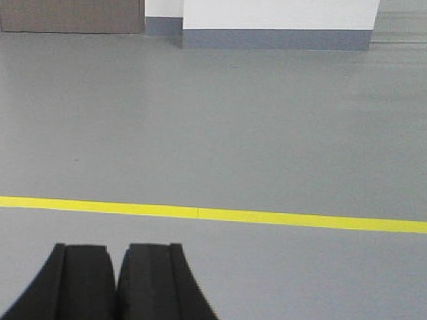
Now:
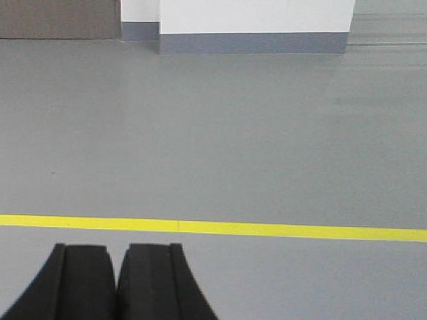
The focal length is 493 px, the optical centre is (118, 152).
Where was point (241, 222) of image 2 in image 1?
[259, 211]
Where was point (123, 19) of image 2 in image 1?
[147, 14]
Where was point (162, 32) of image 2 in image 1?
[185, 27]
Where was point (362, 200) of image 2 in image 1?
[380, 193]
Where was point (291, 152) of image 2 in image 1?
[311, 145]
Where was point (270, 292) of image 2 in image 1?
[286, 276]
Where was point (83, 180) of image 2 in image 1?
[106, 168]
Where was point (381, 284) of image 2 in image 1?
[395, 272]
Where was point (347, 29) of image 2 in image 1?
[371, 27]
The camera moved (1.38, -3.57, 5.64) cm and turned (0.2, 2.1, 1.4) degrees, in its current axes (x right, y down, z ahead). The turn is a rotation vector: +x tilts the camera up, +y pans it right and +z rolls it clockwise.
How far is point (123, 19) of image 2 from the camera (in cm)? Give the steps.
In image 1: (147, 14)
Lens distortion: small
Corrected for the turn = (147, 14) rotated by (-0.2, -2.1, -1.4) degrees = (126, 16)
Shift in x = 126 - 123 = 3 px, too small to triangulate
Depth ≈ 285.4 cm
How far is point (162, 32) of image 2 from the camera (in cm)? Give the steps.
In image 1: (185, 27)
Lens distortion: small
Corrected for the turn = (185, 27) rotated by (-0.2, -2.1, -1.4) degrees = (164, 28)
Shift in y = 28 - 32 = -4 px, too small to triangulate
Depth ≈ 262.4 cm
